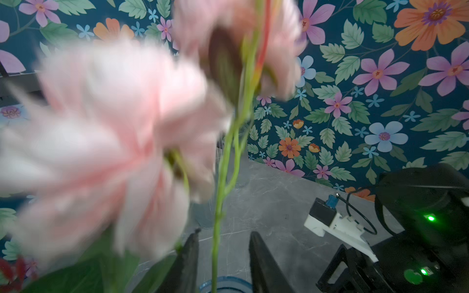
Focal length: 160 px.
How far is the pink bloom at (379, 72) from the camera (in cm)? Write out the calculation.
True size ≈ 10.2 cm
Edges: (364, 59), (396, 87)
Size in the image = √((396 − 364)² + (87 − 59)²) = 43 px
Depth = focal length × true size ÷ size in the image = 160 × 10.2 ÷ 43 = 38.0 cm
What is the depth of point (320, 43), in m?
0.465
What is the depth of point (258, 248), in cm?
7.4
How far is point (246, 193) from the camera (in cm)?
56.8
